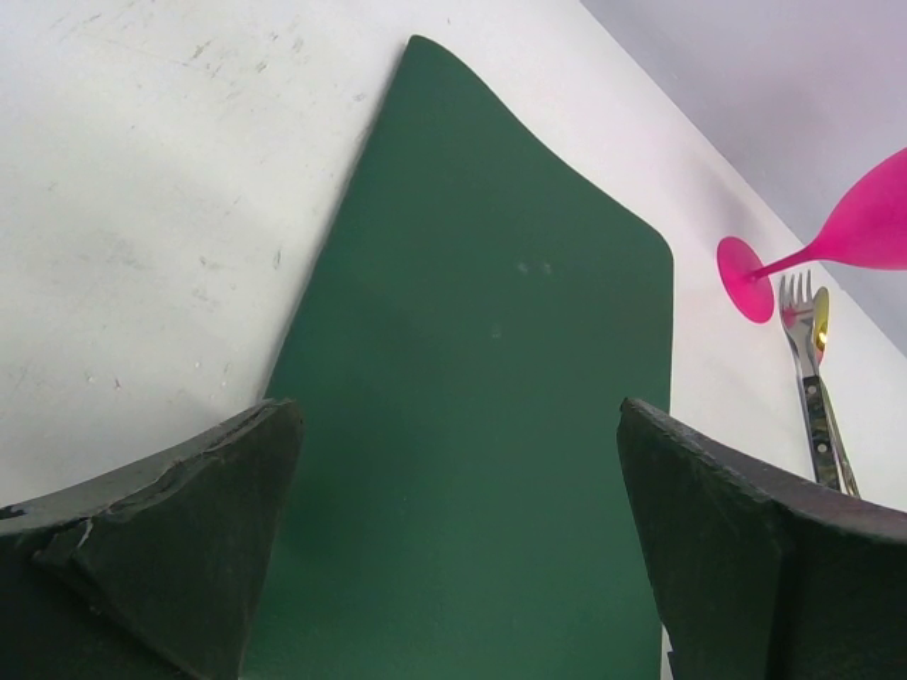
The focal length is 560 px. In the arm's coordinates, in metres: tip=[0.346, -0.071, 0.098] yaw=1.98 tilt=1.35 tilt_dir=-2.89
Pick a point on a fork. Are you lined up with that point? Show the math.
Fork: pixel (811, 369)
Spot straight below the gripper: (337, 461)
Offset right in the picture ≈ 0.386 m
Offset up in the picture ≈ 0.124 m
Picture right, in the arm's axes = (cos(yaw), sin(yaw)) = (cos(1.98), sin(1.98)) = (-0.398, 0.917)
Picture up, in the arm's axes = (-sin(yaw), cos(yaw)) = (-0.917, -0.398)
Move = offset right * picture right + offset up * picture up = 0.386 * (-0.398, 0.917) + 0.124 * (-0.917, -0.398) = (-0.267, 0.305) m
New position = tip + move = (0.346, -0.071) + (-0.267, 0.305) = (0.079, 0.234) m
Distance to move = sqrt((-0.267)^2 + 0.305^2) = 0.405 m
Lined up (within 0.02 m)? 0.405 >= 0.02, so no
